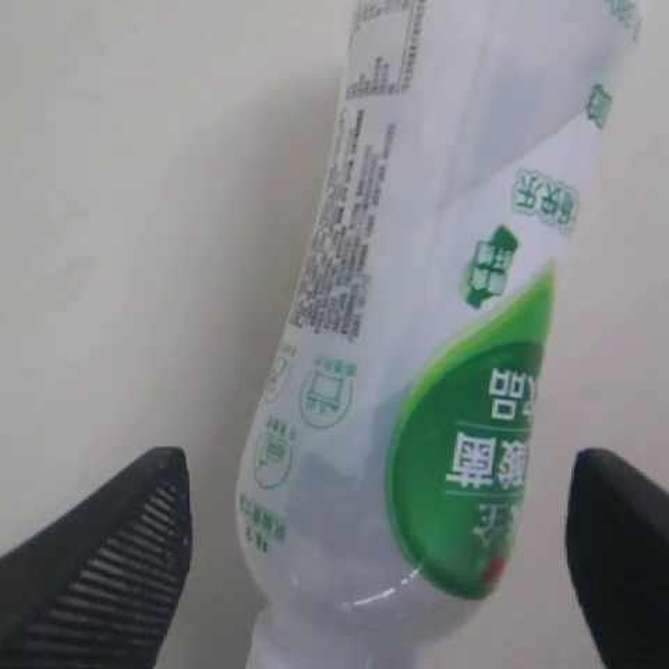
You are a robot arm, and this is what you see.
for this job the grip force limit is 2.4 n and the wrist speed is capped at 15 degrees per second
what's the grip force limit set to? 2.4 n
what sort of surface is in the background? it's a plain, pale off-white surface.
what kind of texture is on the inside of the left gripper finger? fine parallel ridges
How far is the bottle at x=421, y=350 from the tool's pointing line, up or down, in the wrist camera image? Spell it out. up by two centimetres
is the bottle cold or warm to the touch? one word unknown
